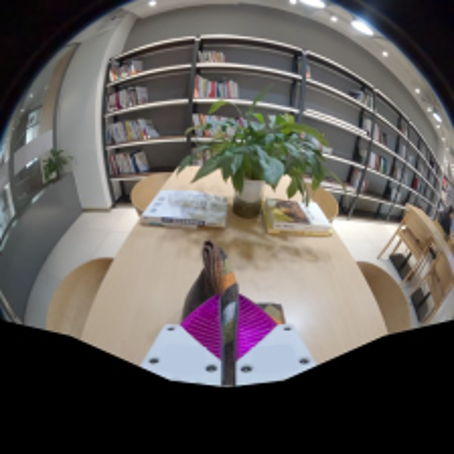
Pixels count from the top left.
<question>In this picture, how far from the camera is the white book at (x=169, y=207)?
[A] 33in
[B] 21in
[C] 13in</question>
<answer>[B] 21in</answer>
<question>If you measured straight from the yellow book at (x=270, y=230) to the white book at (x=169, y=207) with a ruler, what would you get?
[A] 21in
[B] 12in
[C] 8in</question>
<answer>[B] 12in</answer>
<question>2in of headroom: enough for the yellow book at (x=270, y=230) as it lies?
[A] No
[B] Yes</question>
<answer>[B] Yes</answer>
